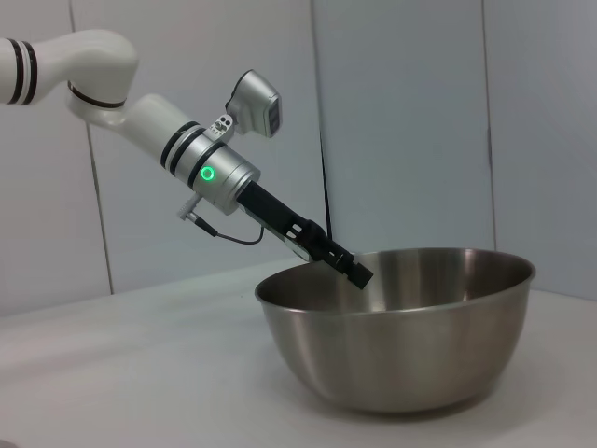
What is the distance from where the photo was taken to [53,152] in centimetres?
85.5

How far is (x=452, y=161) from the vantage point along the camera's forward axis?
2.572 feet

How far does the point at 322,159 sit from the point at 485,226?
0.413 meters

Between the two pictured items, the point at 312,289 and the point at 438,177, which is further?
the point at 438,177

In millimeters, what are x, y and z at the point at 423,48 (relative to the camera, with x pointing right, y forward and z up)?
(166, 800, 250)

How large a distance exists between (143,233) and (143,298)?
0.114 m

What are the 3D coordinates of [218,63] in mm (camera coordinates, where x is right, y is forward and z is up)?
(-147, 966, 275)

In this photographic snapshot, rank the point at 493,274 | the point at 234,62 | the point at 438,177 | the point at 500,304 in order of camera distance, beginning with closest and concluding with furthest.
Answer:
the point at 500,304 → the point at 493,274 → the point at 438,177 → the point at 234,62

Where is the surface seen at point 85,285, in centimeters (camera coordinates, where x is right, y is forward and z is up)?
(-34.4, 89.2, -9.4)

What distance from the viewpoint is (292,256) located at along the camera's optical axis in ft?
3.491

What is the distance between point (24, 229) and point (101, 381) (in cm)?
38.7

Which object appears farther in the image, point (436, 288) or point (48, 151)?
point (48, 151)

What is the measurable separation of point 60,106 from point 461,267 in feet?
2.119

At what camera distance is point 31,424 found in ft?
1.581

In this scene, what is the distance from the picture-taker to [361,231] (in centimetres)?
101.7

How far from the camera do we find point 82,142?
0.874 m

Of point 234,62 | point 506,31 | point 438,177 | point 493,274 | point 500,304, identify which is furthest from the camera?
point 234,62

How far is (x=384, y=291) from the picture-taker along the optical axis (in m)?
0.566

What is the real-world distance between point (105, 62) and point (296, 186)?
553 millimetres

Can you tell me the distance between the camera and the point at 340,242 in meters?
1.083

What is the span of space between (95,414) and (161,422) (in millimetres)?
69

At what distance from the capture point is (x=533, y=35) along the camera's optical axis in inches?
25.28

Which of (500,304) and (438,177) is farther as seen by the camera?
(438,177)
